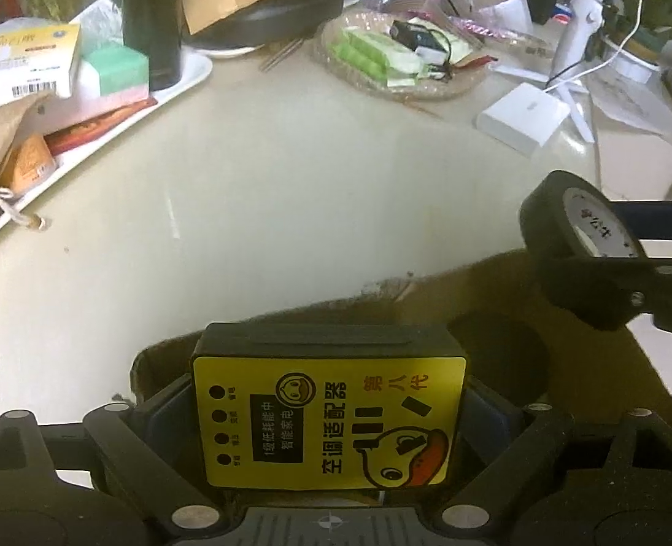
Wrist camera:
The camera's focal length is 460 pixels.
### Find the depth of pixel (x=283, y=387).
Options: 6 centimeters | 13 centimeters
13 centimeters

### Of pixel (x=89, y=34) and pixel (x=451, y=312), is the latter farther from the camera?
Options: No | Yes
No

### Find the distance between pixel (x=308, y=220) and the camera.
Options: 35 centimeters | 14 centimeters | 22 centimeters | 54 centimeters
35 centimeters

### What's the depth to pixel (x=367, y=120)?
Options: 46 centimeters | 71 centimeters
46 centimeters

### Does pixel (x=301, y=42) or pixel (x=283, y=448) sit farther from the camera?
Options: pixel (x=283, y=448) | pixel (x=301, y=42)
pixel (x=301, y=42)

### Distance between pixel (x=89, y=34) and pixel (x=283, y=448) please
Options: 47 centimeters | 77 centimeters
47 centimeters

